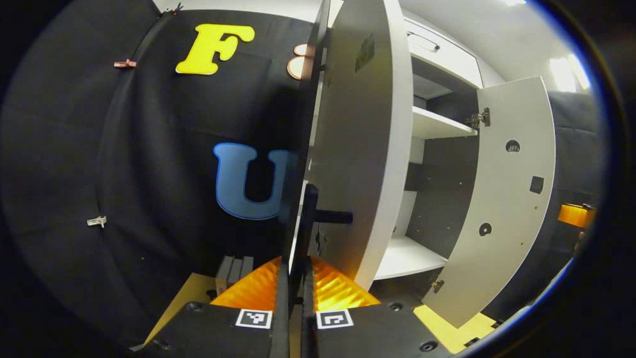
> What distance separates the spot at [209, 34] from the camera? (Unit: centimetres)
approx. 16.3 centimetres
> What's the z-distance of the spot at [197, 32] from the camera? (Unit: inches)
approx. 6.2 inches
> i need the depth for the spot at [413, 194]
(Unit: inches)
approx. 8.9 inches
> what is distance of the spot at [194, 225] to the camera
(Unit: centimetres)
approx. 19.5 centimetres
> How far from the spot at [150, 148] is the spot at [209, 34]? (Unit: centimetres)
approx. 17.7 centimetres
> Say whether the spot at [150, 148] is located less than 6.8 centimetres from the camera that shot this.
no
